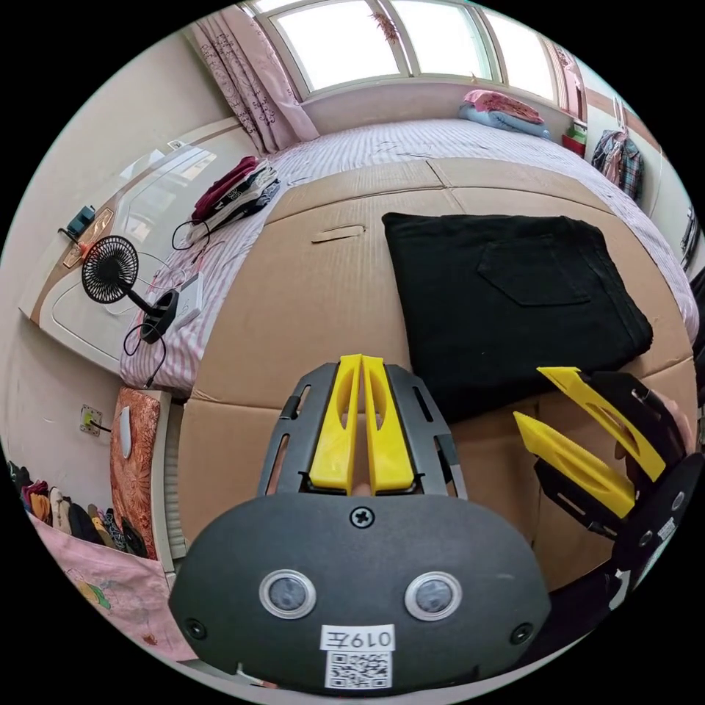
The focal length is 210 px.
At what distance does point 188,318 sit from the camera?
45.0 centimetres

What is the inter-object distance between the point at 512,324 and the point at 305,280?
1.101 ft

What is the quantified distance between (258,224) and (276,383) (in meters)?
0.618

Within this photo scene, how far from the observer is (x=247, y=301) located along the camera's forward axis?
1.277 ft

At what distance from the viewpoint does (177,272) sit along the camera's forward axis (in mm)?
628

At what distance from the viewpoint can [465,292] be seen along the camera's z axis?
0.229 m

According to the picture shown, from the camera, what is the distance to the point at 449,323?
218 millimetres

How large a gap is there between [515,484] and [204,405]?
476mm

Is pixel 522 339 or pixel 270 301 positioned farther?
pixel 270 301

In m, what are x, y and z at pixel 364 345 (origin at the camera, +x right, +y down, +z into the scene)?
(0.012, -0.016, 0.273)

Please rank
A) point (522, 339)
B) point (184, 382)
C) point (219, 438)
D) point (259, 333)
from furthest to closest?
point (184, 382) > point (259, 333) > point (219, 438) > point (522, 339)

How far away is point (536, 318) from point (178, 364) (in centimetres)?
71.0

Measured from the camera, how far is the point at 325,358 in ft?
0.922

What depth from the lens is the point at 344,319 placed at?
0.984ft

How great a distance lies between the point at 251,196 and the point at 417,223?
2.444ft

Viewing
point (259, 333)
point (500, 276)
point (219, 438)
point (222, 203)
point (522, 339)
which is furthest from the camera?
point (222, 203)

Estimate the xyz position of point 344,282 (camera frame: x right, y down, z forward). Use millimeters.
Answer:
(-19, -125, 332)

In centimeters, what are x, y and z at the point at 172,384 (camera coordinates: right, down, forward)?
(-51.3, 7.5, 44.7)

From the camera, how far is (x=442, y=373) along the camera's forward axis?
19.6 cm

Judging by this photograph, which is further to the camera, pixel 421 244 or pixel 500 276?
pixel 421 244

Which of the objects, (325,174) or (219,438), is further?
(325,174)

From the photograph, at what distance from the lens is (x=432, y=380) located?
196 mm

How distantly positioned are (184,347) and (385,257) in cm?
50.7
